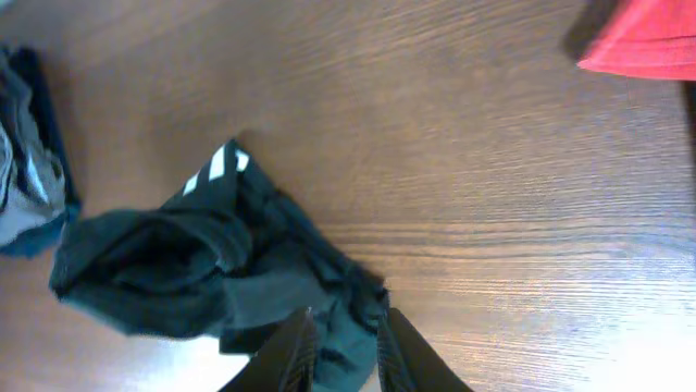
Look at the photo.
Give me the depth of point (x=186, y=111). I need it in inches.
15.8 in.
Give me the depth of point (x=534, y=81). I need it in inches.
9.8 in.
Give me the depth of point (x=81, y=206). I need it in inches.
20.2 in.
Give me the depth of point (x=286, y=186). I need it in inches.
13.8 in.
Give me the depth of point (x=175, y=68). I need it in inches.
15.9 in.
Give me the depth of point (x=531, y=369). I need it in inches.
10.5 in.
